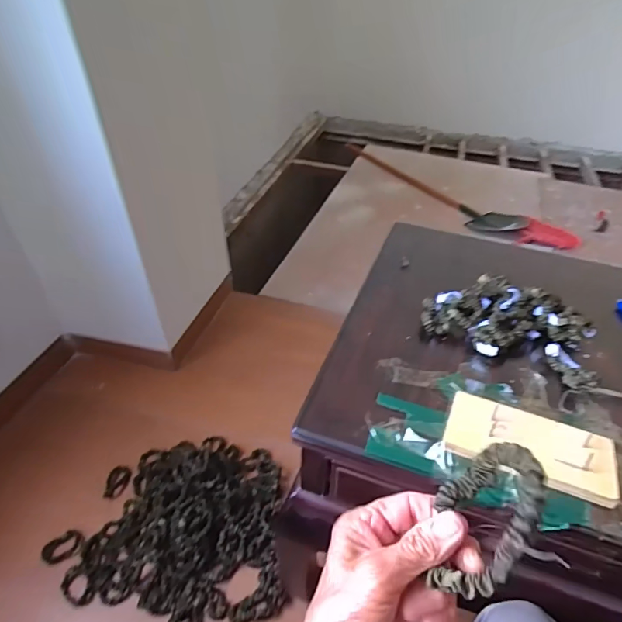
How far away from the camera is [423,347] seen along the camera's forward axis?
25.83 inches

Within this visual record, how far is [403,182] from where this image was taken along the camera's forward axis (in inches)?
107.72

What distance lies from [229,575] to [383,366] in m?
0.69

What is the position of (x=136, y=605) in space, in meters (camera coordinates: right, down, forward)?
(-0.369, 0.623, 0.926)

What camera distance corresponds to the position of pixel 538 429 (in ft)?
1.66

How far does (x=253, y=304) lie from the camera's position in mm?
1630

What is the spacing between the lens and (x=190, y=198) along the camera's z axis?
1738 millimetres

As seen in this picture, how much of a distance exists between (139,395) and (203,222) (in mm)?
686

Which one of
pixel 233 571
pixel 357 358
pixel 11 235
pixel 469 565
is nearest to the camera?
pixel 469 565

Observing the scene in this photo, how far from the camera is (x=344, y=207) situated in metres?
2.41

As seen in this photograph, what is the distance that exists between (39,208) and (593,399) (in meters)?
1.53

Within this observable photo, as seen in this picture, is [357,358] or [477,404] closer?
[477,404]

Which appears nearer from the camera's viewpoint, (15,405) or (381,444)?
(381,444)

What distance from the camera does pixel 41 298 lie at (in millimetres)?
1395

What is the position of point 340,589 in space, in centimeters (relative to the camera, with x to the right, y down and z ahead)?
(1.6, 15.2, 23.3)

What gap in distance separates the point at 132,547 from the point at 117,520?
7.5 centimetres

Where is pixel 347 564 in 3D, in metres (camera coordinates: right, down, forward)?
(0.021, 0.145, 0.245)

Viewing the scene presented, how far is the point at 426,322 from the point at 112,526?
0.91 m

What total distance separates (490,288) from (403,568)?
0.54 metres

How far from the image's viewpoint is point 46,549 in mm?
1023

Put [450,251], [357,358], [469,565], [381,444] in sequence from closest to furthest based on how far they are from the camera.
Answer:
1. [469,565]
2. [381,444]
3. [357,358]
4. [450,251]

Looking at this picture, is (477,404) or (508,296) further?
(508,296)

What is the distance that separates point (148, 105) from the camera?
63.28 inches
